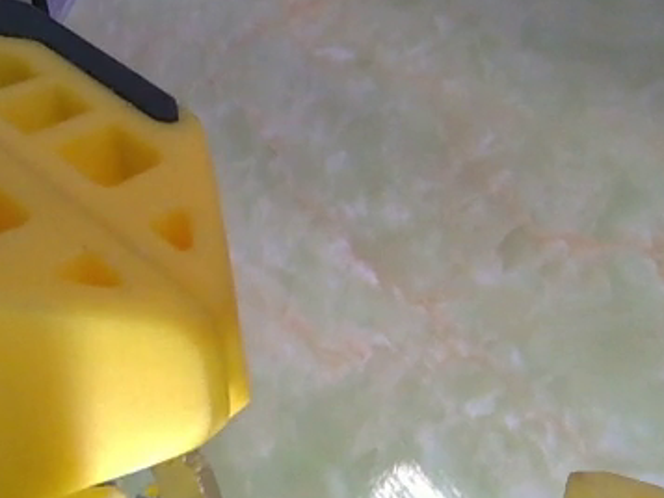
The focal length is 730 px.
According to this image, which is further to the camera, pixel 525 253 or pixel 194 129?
pixel 525 253

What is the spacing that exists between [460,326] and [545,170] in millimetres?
73

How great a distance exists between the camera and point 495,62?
320 mm

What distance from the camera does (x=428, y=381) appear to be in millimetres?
307

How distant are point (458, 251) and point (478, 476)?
0.302 feet

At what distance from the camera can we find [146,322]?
67 millimetres

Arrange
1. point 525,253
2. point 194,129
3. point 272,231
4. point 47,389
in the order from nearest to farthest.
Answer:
point 47,389 < point 194,129 < point 525,253 < point 272,231

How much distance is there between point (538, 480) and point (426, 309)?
0.272 feet

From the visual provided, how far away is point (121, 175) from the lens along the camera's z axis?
9.2cm

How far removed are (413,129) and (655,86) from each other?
0.108 meters

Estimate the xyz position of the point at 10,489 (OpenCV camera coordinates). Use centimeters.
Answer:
(-3.2, 2.4, 7.2)

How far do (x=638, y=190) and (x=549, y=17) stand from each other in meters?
0.089

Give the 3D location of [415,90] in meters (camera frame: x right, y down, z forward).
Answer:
(0.040, -0.076, 0.345)

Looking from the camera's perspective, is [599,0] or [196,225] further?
[599,0]

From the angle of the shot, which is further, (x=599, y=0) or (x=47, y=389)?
(x=599, y=0)

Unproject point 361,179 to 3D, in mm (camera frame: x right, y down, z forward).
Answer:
(15, -34, 354)

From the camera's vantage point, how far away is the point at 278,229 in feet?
1.255

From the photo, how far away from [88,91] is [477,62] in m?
0.261

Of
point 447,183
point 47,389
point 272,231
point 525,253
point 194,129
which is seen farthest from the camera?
point 272,231

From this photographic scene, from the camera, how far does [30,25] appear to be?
0.337 ft

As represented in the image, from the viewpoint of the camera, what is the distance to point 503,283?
0.296 metres

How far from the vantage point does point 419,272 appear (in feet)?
1.057

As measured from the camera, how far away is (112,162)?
0.090 meters
